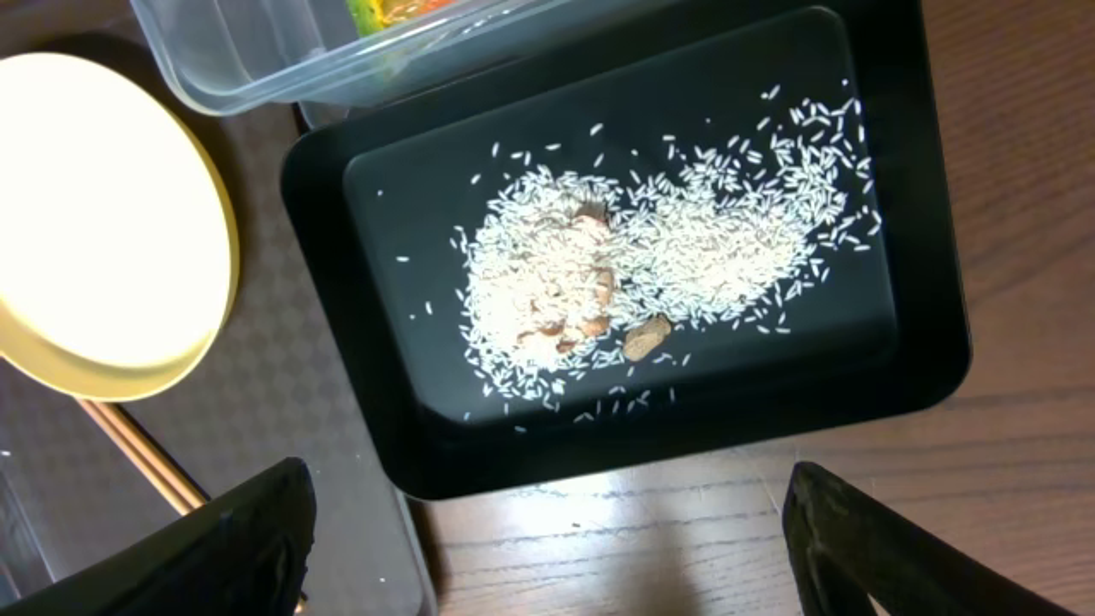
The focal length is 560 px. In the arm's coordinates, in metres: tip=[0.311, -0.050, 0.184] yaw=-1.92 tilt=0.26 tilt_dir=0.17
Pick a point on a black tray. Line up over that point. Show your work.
Black tray: at (873, 360)
Spot straight below the gripper: (593, 303)
Offset right in the image ≈ 0.137 m
Offset up in the image ≈ -0.026 m
Image right, in the arm's axes = (cos(yaw), sin(yaw)) = (cos(-1.92), sin(-1.92)) = (-0.342, -0.940)
Image up, in the arm's axes = (-sin(yaw), cos(yaw)) = (0.940, -0.342)
Move = offset right * image right + offset up * image up = 0.137 * (-0.342, -0.940) + (-0.026) * (0.940, -0.342) = (-0.071, -0.120) m
New position = tip + move = (0.311, -0.050) + (-0.071, -0.120) = (0.240, -0.170) m
Length of the move = sqrt((-0.071)^2 + (-0.120)^2) = 0.139 m
Lined up before moving (within 0.02 m)? 0.139 >= 0.02, so no
